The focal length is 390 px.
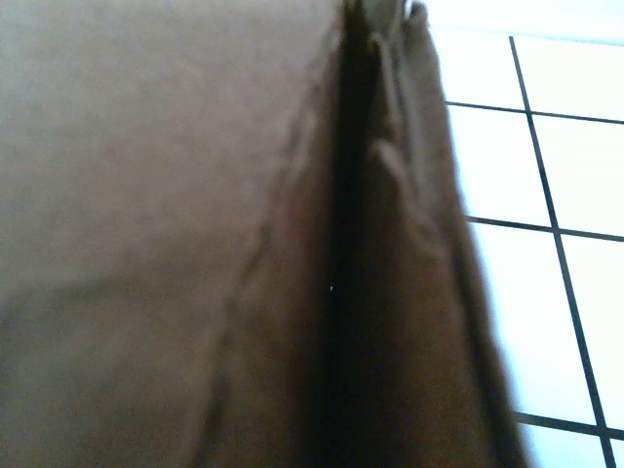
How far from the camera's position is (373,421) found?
0.069m

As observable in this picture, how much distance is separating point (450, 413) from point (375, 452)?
0.054 feet

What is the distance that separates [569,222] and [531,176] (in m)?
0.035

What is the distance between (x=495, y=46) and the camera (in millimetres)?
308

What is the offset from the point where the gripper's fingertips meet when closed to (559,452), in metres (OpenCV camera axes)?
(0.095, 0.050, 0.057)

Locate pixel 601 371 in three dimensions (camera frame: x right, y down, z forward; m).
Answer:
(0.127, 0.059, 0.167)

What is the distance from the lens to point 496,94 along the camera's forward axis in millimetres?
273

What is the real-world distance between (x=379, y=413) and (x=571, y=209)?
0.675 feet

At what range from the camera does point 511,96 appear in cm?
27.3

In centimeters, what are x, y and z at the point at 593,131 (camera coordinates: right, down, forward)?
(18.7, -7.1, 25.3)

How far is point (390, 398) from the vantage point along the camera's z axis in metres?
0.071

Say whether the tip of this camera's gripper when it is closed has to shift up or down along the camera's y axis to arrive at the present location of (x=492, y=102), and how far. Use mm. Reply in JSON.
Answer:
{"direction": "up", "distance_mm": 129}

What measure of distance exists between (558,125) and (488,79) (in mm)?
60

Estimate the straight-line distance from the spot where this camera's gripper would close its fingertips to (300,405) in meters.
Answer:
0.026

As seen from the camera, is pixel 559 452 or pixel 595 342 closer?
pixel 559 452

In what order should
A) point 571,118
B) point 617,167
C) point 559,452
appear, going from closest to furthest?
point 559,452 → point 617,167 → point 571,118

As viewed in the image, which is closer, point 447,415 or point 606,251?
point 447,415

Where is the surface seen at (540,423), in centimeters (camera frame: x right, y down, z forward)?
(9.4, 7.6, 15.6)

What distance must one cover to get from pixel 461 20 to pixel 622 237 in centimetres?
22.7

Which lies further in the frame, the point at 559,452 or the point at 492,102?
the point at 492,102

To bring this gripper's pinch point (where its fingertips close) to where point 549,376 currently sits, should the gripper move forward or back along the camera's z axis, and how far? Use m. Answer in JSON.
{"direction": "forward", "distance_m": 0.073}

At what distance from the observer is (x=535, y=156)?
0.240 metres

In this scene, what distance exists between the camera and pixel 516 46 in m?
0.308

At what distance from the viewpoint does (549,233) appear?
208 millimetres

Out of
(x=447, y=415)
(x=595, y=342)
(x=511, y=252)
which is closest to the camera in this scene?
(x=447, y=415)

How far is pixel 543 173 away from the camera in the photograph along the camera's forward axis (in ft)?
0.762

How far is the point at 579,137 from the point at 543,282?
0.395 feet
